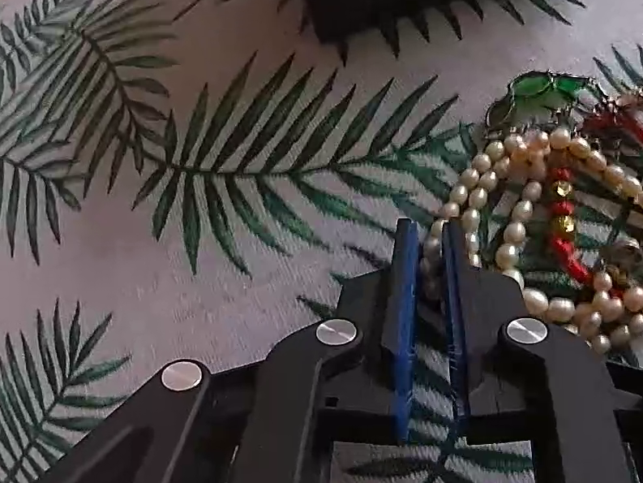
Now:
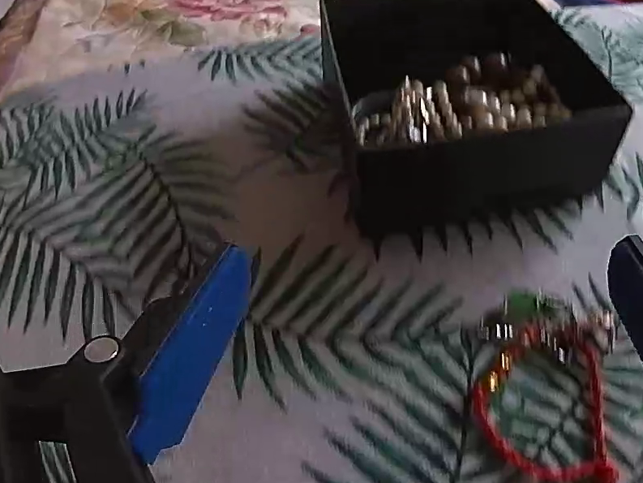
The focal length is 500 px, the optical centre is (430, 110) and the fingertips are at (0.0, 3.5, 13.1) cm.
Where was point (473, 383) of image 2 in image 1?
[485, 199]
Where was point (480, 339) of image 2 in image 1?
[486, 140]
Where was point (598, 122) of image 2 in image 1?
out of view
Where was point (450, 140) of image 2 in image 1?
out of view
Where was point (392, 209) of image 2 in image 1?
out of view
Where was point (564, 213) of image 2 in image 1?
out of view
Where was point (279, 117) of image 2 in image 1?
out of view
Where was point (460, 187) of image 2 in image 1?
out of view
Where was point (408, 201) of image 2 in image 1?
out of view
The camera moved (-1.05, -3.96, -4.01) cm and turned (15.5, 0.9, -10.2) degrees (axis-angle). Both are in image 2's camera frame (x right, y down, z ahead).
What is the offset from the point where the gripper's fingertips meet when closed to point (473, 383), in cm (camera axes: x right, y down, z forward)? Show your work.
In image 1: (485, 199)
Lens distortion: too large to triangulate
Depth ≈ 16.5 cm
Right of the camera ≈ 1.6 cm
Down from the camera ≈ 10.1 cm
From the fingertips = (right, down, depth) - fingertips = (1.6, 10.1, 16.5) - (0.0, 3.5, 13.1) = (1.6, 6.6, 3.4) cm
Between the fingers? no
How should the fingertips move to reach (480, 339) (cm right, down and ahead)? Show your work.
In image 1: (486, 140)
Lens distortion: too large to triangulate
Depth ≈ 18.1 cm
Right of the camera ≈ 2.0 cm
Down from the camera ≈ 9.0 cm
From the fingertips = (right, down, depth) - fingertips = (2.0, 9.0, 18.1) - (0.0, 3.5, 13.1) = (2.0, 5.5, 5.0) cm
Between the fingers? no
